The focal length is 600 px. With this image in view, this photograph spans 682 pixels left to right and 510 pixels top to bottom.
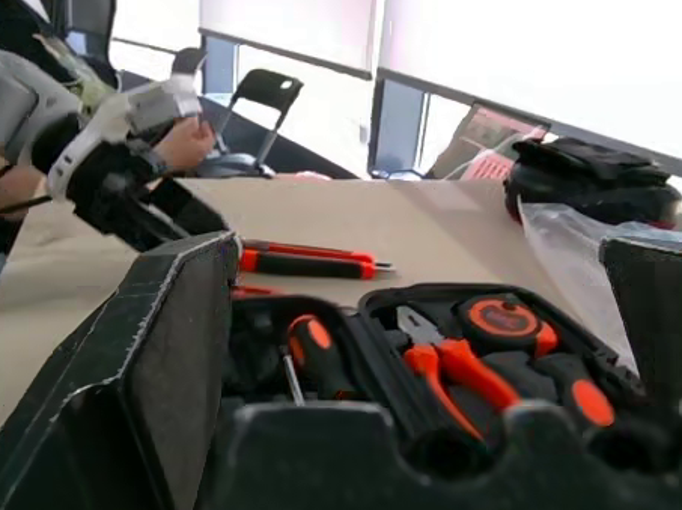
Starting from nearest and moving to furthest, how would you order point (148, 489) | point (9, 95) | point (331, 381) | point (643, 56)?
1. point (148, 489)
2. point (331, 381)
3. point (9, 95)
4. point (643, 56)

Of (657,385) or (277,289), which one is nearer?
(657,385)

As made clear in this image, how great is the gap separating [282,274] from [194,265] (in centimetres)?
40.4

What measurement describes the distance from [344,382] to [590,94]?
98.8 cm

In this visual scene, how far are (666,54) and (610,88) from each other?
120 mm

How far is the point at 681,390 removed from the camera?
0.077 m

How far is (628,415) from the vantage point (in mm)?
302

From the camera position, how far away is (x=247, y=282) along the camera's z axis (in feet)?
1.520

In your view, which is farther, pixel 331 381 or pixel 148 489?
pixel 331 381

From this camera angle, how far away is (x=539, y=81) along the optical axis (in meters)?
1.218

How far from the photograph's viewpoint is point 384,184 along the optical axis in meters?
0.745

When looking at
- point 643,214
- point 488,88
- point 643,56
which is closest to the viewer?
point 643,214

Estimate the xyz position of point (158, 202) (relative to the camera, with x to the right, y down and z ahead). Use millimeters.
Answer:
(-123, -37, 417)

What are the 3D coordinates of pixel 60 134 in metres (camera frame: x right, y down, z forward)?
(-0.185, -0.081, 0.407)

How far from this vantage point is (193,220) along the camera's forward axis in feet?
1.440

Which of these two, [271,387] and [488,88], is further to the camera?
[488,88]

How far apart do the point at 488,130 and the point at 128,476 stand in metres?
1.131

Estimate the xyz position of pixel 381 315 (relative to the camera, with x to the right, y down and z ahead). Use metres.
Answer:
(0.028, 0.039, 0.395)

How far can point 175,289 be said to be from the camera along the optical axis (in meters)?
0.075

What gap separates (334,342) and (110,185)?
0.556 feet

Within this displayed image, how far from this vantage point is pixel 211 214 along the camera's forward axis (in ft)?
1.464

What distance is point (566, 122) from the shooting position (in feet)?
3.779

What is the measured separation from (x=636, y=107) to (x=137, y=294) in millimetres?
1113
